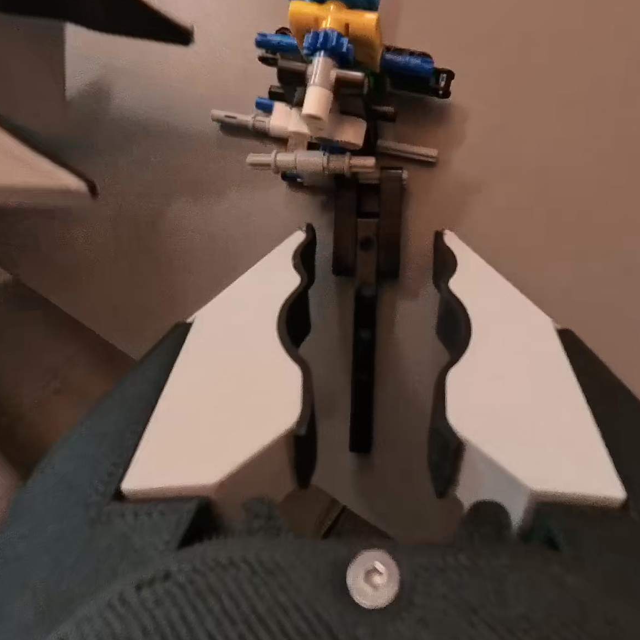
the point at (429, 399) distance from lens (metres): 0.165
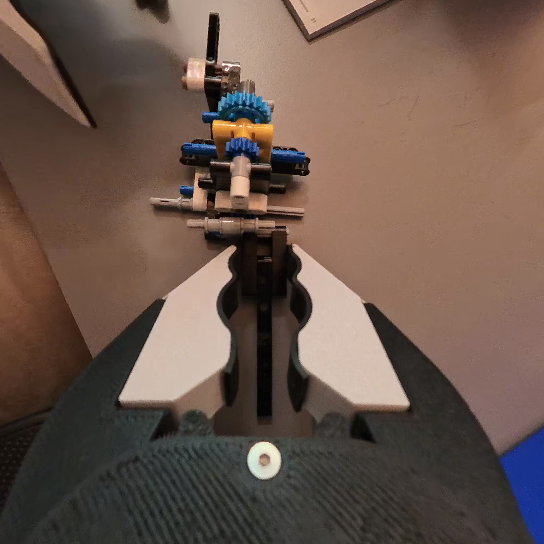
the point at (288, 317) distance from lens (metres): 0.157
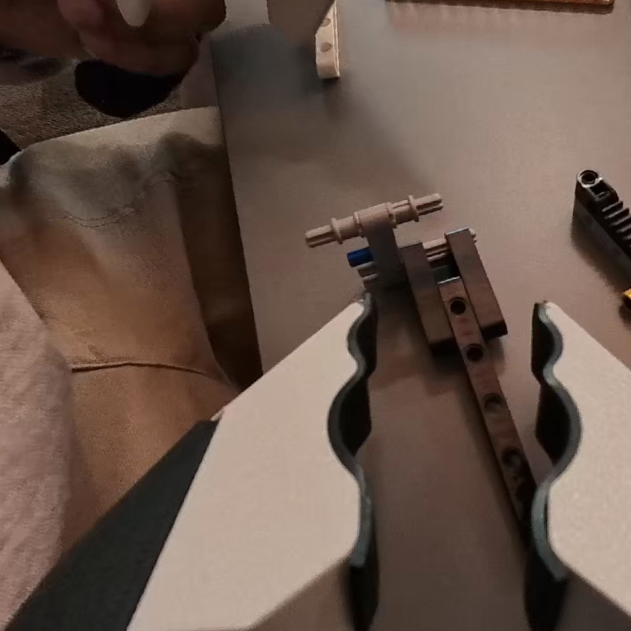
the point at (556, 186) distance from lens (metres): 0.194
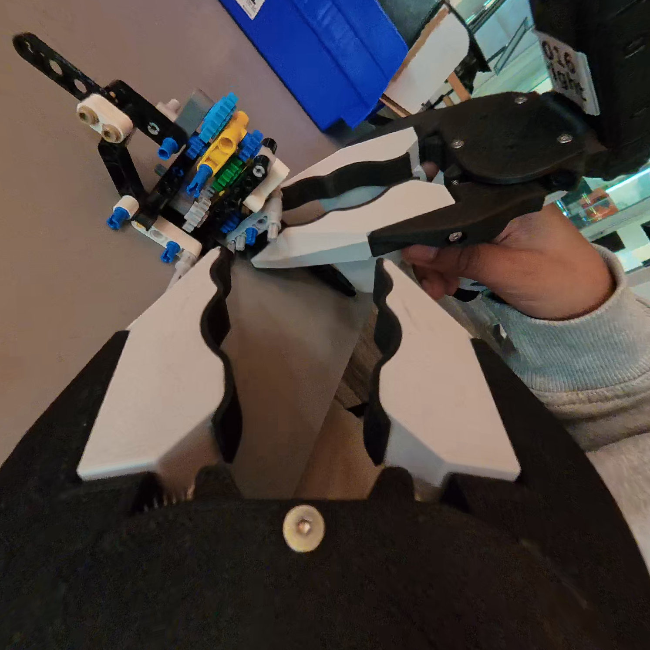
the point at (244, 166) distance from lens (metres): 0.142
